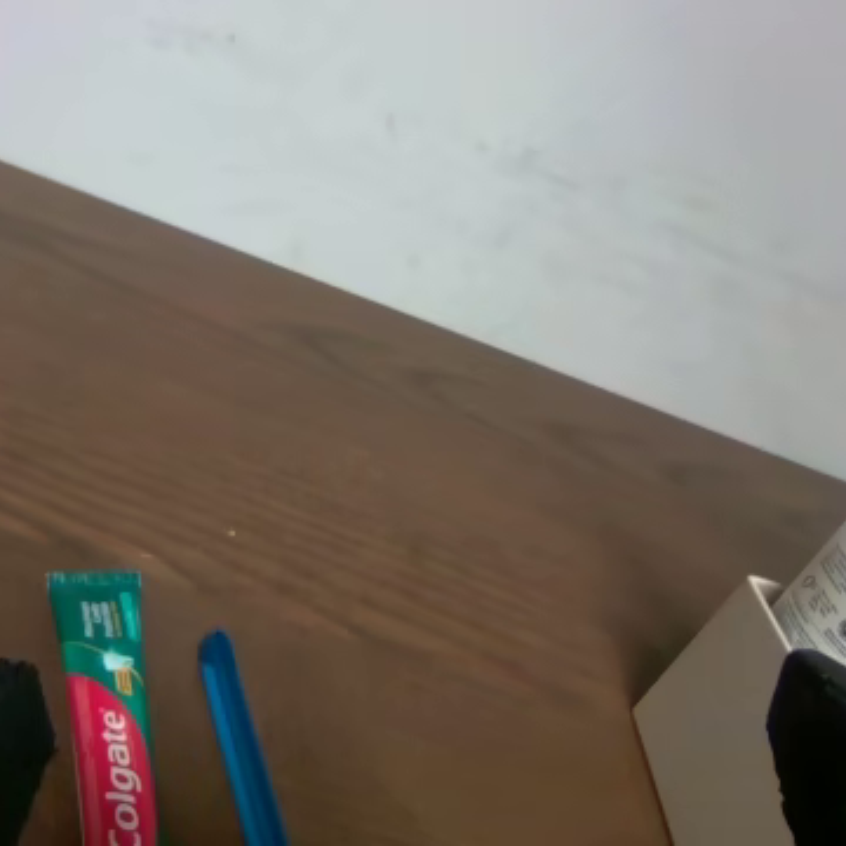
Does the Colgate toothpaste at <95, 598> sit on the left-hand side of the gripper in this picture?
yes
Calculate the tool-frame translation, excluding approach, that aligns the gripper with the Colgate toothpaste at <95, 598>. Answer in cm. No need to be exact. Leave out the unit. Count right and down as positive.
(-11, 10)
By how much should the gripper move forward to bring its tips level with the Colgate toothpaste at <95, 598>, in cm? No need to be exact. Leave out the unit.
15
